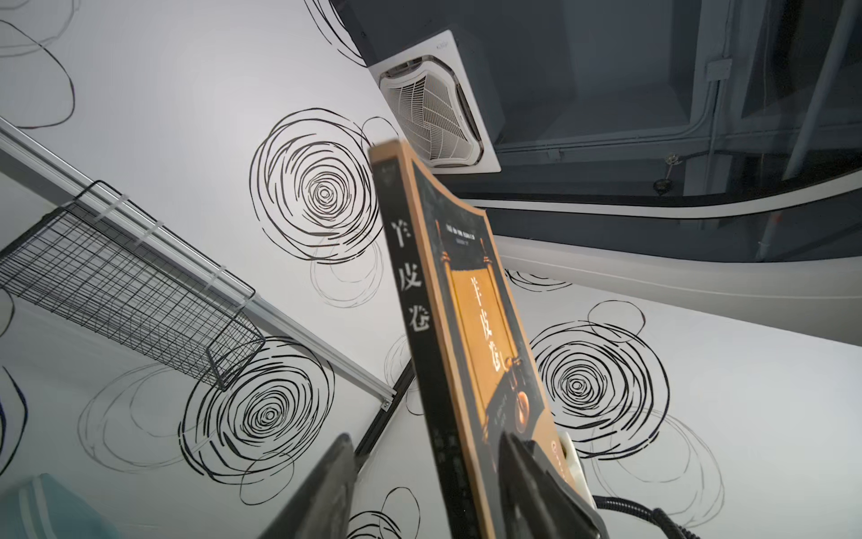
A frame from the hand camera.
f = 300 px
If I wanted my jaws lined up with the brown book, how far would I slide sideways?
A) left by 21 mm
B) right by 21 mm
B
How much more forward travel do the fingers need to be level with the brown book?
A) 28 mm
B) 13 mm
A
